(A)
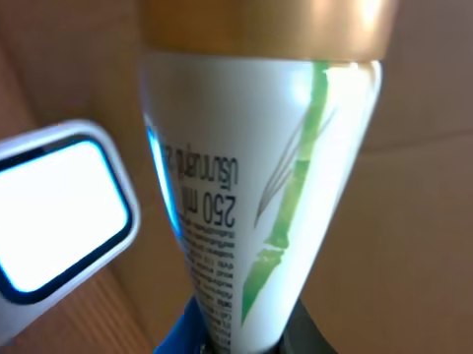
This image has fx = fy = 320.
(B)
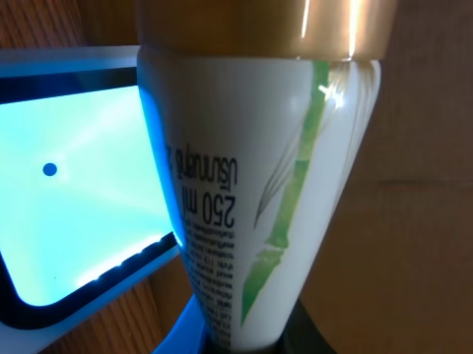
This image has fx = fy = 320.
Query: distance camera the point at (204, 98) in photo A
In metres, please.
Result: I'd estimate 0.050 m.
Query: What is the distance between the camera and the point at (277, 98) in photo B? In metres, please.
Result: I'd say 0.049 m.
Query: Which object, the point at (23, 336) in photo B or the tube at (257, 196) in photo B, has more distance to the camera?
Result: Farther: the point at (23, 336) in photo B
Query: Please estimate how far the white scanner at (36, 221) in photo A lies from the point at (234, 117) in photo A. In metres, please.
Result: 0.160 m or so.
